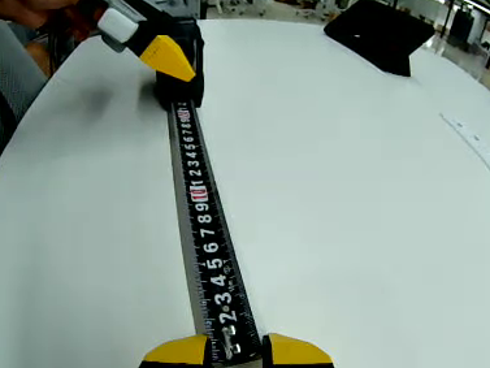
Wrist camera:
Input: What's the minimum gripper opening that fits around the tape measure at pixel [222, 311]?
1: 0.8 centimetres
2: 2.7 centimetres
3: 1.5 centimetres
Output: 2: 2.7 centimetres
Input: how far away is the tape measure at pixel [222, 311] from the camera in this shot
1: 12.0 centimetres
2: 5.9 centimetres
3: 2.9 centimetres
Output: 1: 12.0 centimetres
